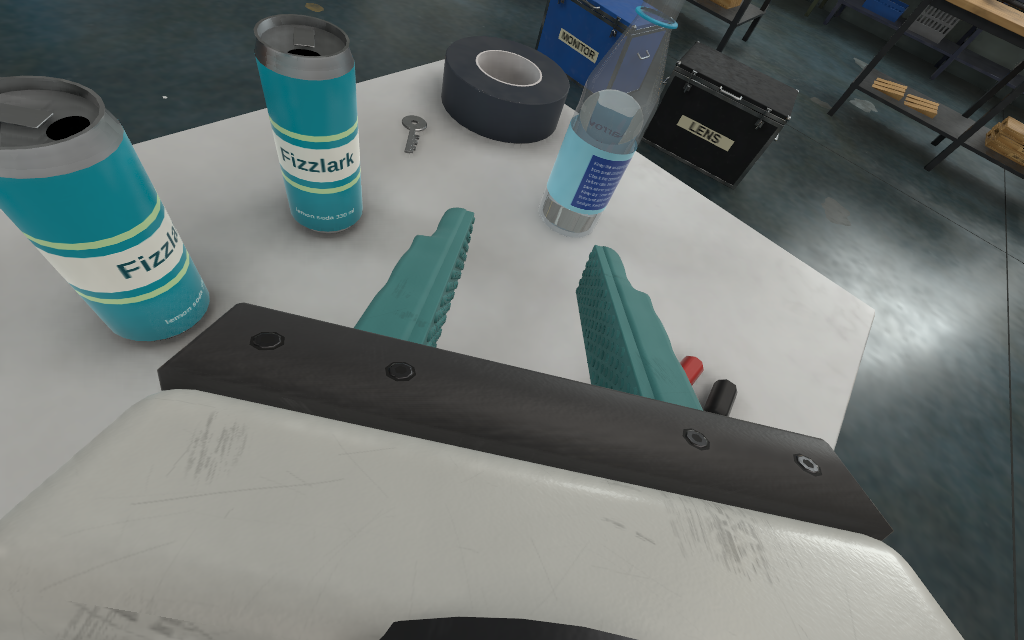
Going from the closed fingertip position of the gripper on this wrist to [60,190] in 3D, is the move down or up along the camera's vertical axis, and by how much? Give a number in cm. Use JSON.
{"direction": "up", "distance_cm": 2.8}

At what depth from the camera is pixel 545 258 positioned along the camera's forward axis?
41.6 centimetres

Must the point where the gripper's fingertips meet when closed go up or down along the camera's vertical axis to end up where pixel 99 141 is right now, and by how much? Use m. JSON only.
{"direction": "up", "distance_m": 0.051}

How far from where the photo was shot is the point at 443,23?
2847mm

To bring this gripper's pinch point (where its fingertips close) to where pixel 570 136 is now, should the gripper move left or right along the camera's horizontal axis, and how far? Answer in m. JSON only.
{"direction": "right", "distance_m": 0.044}

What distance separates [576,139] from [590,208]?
64 mm

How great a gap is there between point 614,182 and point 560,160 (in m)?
0.05

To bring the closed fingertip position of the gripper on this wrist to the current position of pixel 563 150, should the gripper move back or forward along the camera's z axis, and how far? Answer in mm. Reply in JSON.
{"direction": "forward", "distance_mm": 203}

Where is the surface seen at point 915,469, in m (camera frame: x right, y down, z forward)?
(1.506, 0.558, 1.626)

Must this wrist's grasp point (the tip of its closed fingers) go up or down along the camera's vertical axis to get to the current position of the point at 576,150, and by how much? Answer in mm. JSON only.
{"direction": "up", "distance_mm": 117}

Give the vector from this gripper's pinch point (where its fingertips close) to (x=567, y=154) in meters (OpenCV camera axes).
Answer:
(0.042, -0.117, 0.198)

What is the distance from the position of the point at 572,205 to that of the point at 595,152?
5.4 cm

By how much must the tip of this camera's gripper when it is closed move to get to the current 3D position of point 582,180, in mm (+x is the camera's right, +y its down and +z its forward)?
(56, -95, 200)

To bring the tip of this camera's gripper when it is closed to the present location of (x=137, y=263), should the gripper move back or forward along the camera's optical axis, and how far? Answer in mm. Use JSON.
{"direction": "forward", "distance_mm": 50}

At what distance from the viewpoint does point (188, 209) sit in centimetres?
35.3

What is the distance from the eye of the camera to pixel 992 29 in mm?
2770

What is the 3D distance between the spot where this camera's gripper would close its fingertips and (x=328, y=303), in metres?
0.21

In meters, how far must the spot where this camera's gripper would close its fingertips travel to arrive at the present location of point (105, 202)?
0.20

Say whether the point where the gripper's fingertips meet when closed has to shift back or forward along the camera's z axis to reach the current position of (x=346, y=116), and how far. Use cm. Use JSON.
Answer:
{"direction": "forward", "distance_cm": 11.3}

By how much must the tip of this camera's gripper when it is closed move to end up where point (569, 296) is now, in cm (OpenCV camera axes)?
(4.6, 0.6, 21.1)
